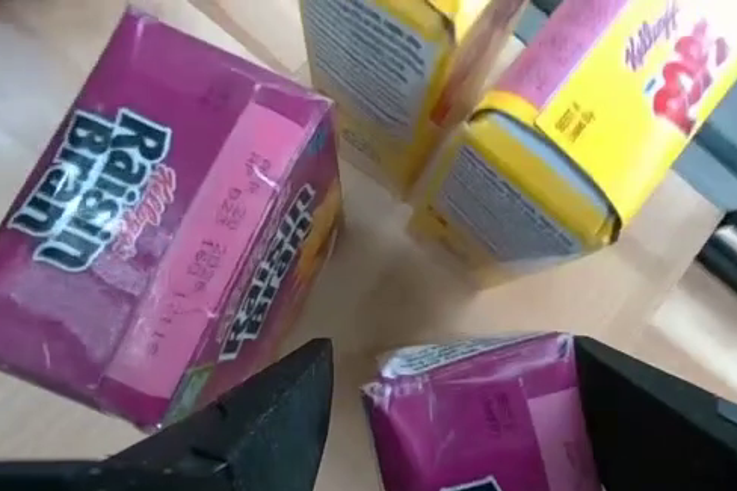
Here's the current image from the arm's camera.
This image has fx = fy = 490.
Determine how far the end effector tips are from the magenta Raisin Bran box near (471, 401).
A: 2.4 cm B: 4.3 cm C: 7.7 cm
A
